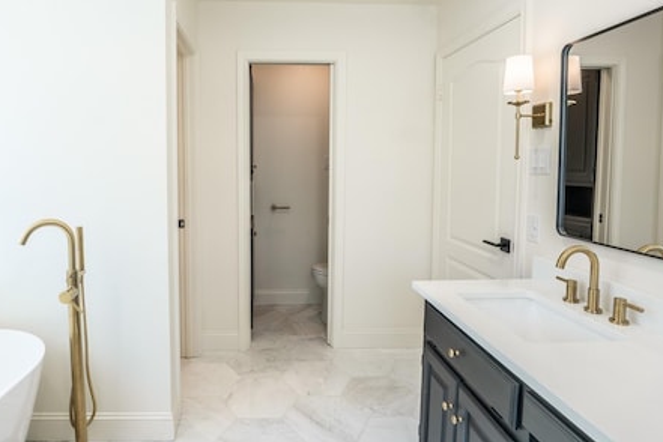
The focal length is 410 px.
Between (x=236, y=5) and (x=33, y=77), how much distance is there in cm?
144

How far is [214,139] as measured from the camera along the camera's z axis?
2747 millimetres

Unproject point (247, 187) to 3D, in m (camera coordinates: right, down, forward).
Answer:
(-0.60, -0.24, 2.84)

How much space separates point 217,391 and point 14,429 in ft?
3.95

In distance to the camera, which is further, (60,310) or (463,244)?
(463,244)

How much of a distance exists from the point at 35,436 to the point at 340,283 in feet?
6.46

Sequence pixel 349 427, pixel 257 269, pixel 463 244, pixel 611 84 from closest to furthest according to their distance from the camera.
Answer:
1. pixel 611 84
2. pixel 349 427
3. pixel 463 244
4. pixel 257 269

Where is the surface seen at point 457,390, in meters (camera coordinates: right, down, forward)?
(0.42, 0.58, 1.58)

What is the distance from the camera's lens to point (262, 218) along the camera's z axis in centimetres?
394

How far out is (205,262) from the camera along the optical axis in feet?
9.38

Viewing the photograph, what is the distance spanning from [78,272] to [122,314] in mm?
339

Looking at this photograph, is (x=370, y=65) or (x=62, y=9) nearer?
(x=62, y=9)

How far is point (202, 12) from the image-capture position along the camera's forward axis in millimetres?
2614

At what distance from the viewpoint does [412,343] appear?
10.5ft

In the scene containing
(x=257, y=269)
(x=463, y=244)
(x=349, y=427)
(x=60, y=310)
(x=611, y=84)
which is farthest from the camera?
(x=257, y=269)

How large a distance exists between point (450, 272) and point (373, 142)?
100 cm

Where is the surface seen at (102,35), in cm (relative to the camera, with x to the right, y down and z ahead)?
(-106, -86, 173)

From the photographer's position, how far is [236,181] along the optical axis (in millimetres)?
2813

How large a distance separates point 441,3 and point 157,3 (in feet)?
6.32

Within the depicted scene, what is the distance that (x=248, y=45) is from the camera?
8.84 feet

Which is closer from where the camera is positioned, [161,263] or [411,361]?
[161,263]

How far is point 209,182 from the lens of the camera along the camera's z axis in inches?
110

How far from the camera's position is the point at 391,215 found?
3.03 m
